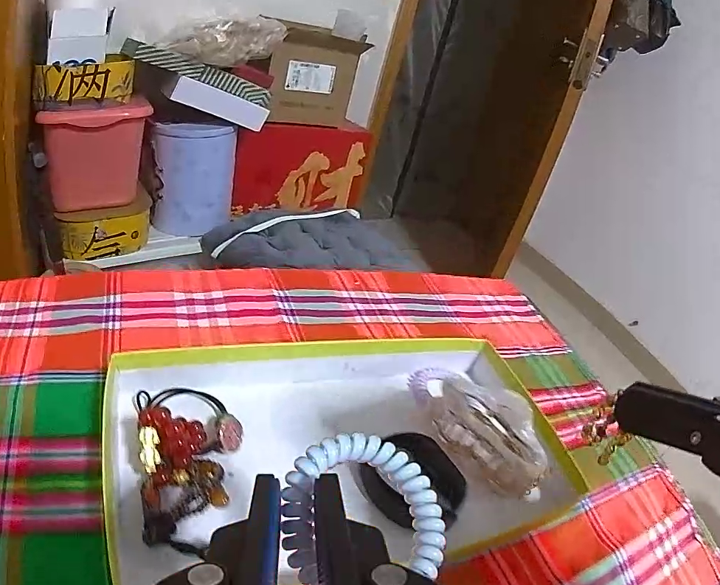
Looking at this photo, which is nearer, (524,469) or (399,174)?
(524,469)

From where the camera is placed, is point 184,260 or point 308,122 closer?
point 184,260

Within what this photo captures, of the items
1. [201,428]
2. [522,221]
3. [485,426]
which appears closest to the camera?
[201,428]

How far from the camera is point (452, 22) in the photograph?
1591 mm

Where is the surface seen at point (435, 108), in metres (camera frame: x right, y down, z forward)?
(0.334, -0.786, 1.808)

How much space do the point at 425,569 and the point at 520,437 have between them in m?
0.189

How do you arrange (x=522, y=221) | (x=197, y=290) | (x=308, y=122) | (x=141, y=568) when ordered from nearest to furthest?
1. (x=141, y=568)
2. (x=197, y=290)
3. (x=308, y=122)
4. (x=522, y=221)

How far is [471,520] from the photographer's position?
243 millimetres

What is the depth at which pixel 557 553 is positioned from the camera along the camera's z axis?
9.43 inches

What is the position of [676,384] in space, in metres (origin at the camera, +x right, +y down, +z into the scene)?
(1.294, 0.300, 1.484)

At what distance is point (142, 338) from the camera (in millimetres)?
295

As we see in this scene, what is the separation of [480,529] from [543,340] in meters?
0.265

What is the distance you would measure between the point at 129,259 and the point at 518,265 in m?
1.719

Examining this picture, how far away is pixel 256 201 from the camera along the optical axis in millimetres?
1113

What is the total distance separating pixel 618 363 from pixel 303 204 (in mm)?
1361

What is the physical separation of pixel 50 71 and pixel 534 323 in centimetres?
85.9

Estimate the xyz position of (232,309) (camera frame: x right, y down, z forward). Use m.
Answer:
(-0.101, 0.012, 0.350)

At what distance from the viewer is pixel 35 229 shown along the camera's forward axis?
640 mm

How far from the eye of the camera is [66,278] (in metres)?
0.329

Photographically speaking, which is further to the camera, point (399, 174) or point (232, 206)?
point (399, 174)

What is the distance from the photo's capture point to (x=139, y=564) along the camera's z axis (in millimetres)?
162

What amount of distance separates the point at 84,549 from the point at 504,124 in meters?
2.122

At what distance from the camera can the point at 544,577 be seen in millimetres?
222
